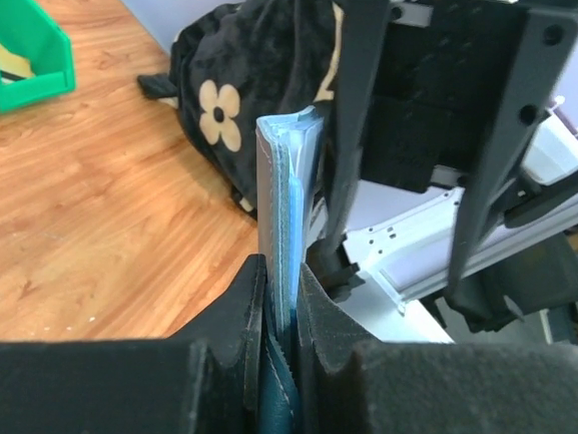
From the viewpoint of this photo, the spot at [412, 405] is 0.031 metres away.
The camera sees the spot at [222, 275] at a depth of 0.626 metres.
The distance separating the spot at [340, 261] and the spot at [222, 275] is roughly 0.170 metres.
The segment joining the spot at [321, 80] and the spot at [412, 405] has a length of 0.596 metres.
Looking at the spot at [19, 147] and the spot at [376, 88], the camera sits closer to the spot at [376, 88].
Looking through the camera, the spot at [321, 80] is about 0.592 metres away.
